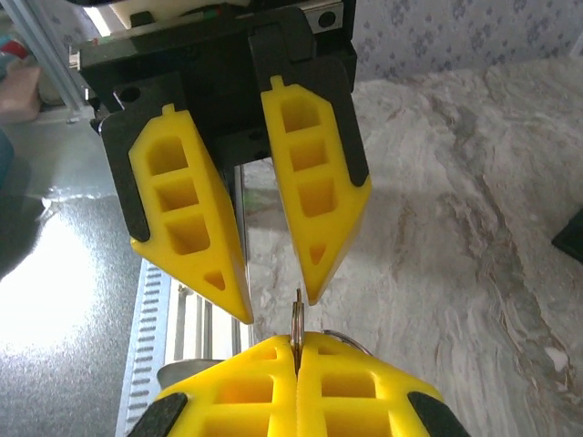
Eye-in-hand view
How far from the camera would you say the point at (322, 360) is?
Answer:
Approximately 7.6 cm
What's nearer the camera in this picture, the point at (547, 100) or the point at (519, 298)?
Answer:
The point at (519, 298)
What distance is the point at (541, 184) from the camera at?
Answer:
Approximately 47.9 cm
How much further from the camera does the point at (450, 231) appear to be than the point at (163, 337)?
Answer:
Approximately 6.2 cm
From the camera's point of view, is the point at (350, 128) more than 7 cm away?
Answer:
Yes
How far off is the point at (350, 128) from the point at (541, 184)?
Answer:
Approximately 49.5 cm
